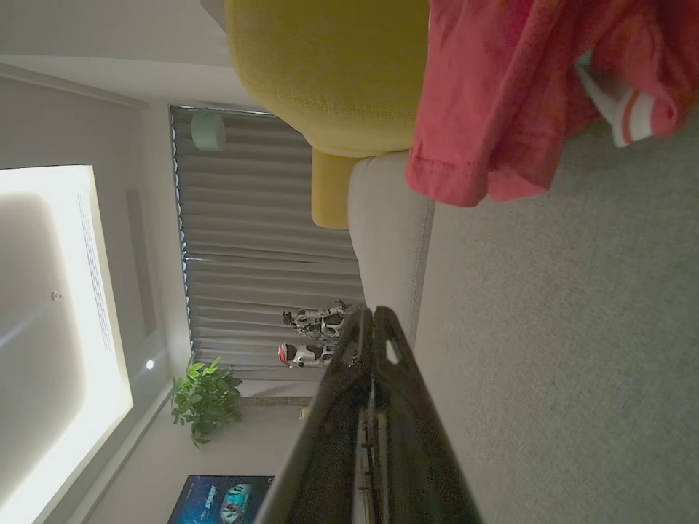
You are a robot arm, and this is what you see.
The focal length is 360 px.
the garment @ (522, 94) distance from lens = 13.2 centimetres
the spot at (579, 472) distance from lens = 15.4 centimetres
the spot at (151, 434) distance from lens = 350.3 centimetres
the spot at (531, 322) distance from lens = 19.8 centimetres
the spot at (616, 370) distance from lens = 14.0 centimetres
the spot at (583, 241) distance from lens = 16.4 centimetres
